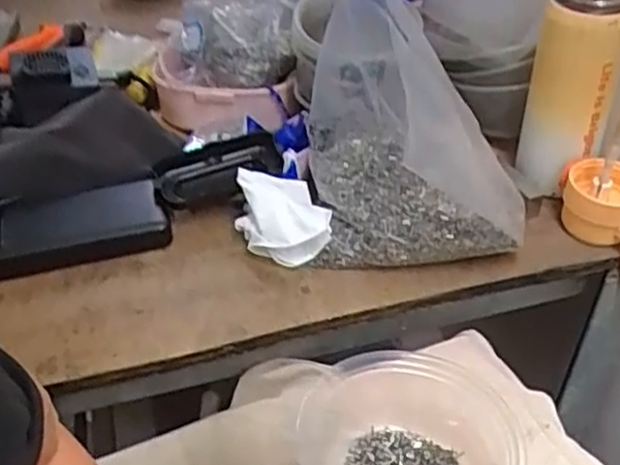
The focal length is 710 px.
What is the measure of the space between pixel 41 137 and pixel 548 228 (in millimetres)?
458

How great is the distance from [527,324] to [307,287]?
0.722ft

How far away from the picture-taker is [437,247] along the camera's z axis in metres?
0.573

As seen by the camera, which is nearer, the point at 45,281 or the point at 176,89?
the point at 45,281

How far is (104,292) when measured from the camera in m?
0.575

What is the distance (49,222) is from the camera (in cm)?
59.8

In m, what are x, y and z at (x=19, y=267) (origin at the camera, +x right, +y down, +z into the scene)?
(-0.233, 0.028, 0.585)

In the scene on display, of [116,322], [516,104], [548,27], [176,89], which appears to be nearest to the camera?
[116,322]

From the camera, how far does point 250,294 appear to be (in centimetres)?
56.8

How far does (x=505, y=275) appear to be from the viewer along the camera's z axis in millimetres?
583

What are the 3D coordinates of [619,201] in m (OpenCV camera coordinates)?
(0.254, -0.025, 0.576)

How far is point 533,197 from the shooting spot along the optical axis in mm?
667

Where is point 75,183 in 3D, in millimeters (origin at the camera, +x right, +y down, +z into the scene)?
(-202, -42, 624)

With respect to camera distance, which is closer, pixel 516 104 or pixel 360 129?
pixel 360 129

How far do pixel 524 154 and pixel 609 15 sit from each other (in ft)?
0.617

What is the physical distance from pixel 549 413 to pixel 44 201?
0.439 m

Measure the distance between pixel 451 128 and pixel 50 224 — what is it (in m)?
0.338

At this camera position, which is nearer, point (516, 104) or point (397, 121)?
point (397, 121)

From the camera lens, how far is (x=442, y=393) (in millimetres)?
505

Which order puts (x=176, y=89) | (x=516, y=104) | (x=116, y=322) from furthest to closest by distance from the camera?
(x=176, y=89), (x=516, y=104), (x=116, y=322)

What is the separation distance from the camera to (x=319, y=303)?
21.87 inches

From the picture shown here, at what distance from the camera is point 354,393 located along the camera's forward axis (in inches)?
20.62

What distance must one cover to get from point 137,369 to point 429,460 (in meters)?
0.213
